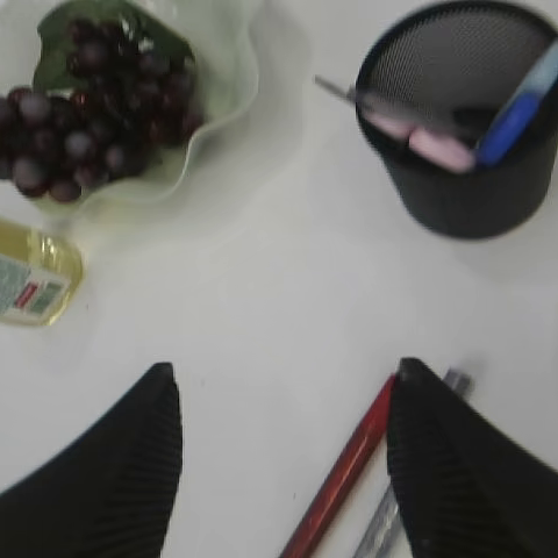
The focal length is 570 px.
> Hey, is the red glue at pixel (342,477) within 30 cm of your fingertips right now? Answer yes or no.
Yes.
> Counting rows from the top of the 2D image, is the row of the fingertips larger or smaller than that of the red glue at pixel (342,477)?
Smaller.
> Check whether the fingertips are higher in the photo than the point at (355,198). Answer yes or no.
No.
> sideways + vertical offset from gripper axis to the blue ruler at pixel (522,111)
9.2 cm to the right, 3.5 cm up.
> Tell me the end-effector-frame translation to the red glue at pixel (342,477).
3.2 cm to the right, 14.4 cm down, 11.3 cm forward.
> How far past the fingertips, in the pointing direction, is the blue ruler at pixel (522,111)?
11.4 cm.
